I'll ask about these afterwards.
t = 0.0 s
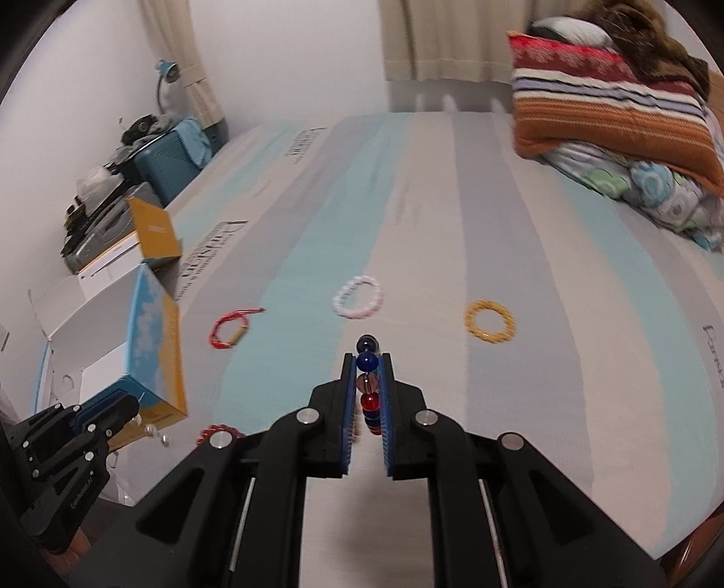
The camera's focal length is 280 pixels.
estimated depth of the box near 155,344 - 29.4 centimetres.
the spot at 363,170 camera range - 67.4 centimetres.
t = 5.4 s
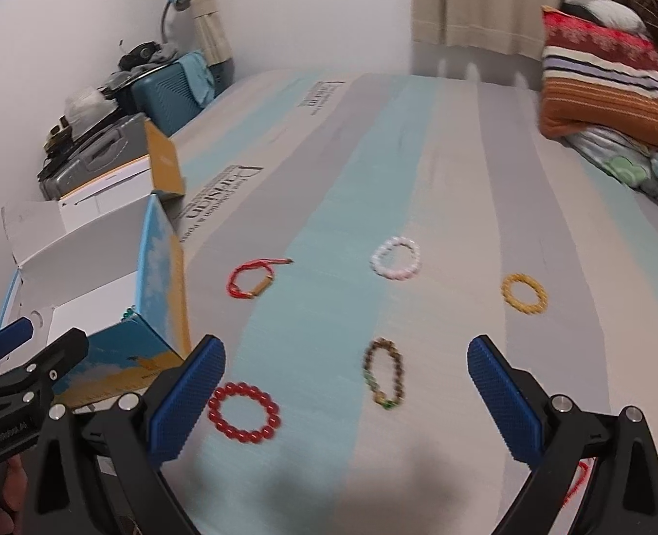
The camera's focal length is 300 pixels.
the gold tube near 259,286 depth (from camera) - 37.8 centimetres.
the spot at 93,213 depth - 53.1 centimetres.
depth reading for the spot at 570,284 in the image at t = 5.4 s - 31.9 centimetres.
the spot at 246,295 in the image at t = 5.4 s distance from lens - 37.1 centimetres.
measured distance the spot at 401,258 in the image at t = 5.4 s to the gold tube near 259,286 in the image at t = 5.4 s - 18.9 centimetres.
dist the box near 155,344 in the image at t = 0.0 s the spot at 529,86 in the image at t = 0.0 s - 99.2 centimetres.
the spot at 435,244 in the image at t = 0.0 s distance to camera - 44.4 centimetres.
